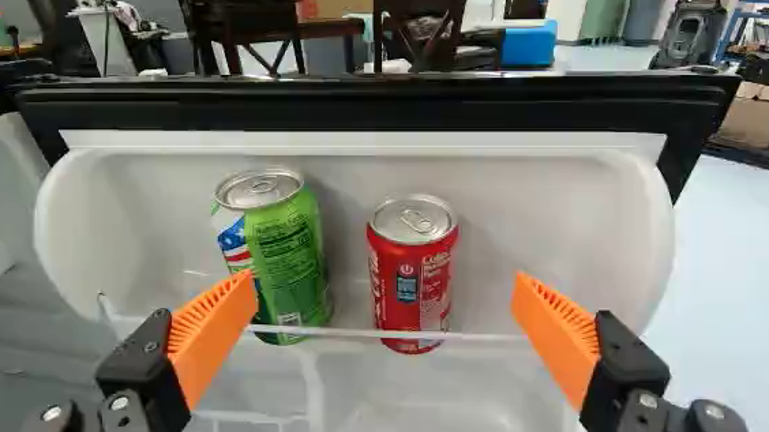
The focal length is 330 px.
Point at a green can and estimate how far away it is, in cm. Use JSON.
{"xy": [274, 252], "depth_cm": 19.0}
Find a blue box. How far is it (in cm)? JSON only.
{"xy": [531, 44], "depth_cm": 335.0}
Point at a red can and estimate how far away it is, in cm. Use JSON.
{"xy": [411, 275], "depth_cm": 18.9}
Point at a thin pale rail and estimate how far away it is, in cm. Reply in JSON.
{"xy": [336, 334], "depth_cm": 21.7}
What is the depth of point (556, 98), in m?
0.19
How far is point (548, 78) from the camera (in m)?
0.19
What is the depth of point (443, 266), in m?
0.19
